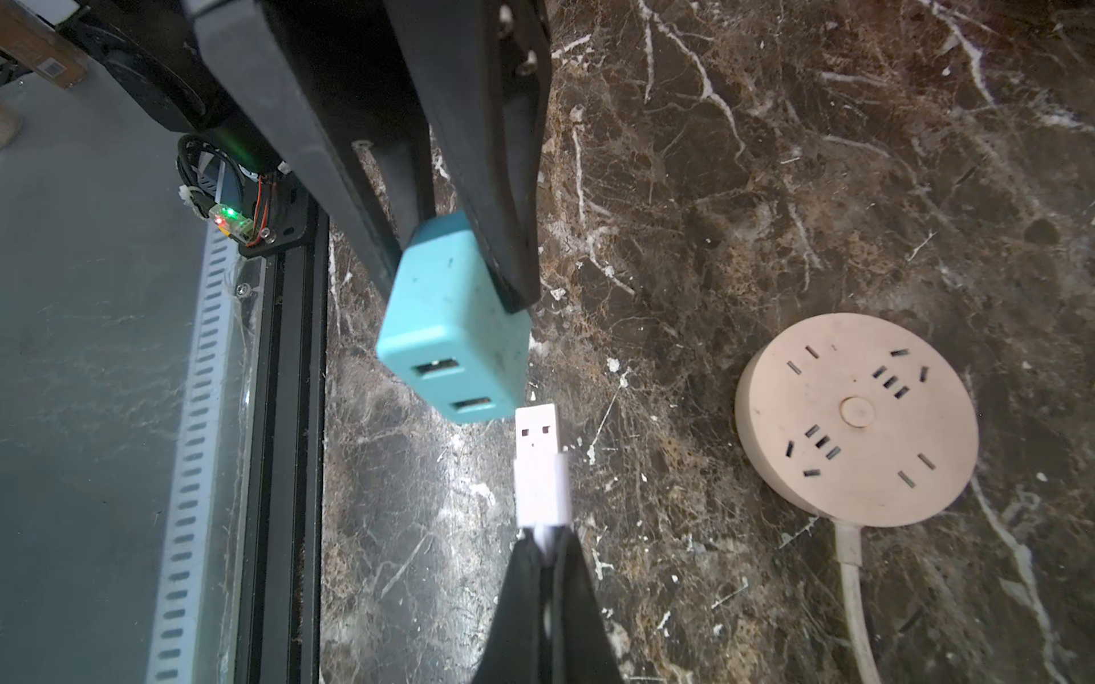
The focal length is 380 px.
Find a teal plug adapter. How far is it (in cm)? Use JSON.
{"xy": [455, 332], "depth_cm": 8.6}
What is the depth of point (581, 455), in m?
0.244
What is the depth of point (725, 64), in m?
0.303
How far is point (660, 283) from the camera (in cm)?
26.5
